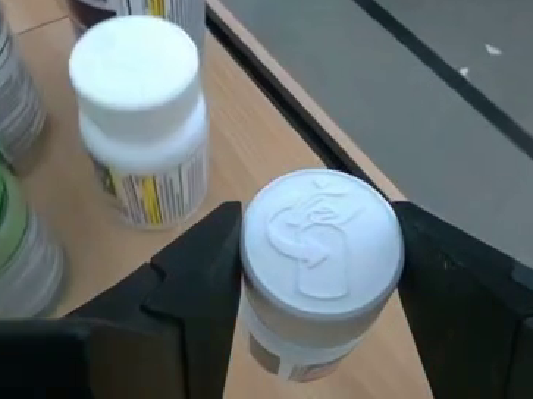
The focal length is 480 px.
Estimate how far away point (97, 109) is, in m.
0.16
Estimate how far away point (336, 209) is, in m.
0.10
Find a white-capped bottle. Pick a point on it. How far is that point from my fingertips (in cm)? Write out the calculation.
Where the fingertips would meet: at (323, 219), depth ≈ 10.9 cm
White-capped bottle: at (135, 56), depth ≈ 16.3 cm
Forward = object depth - fingertip depth = 16.3 - 10.9 = 5.4 cm
Right of the fingertips ≈ -5.9 cm
Down from the fingertips ≈ -4.6 cm
Distance = √(forward² + right² + down²) = √(5.4² + (-5.9)² + (-4.6)²) = 9.2 cm
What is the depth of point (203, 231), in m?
0.09
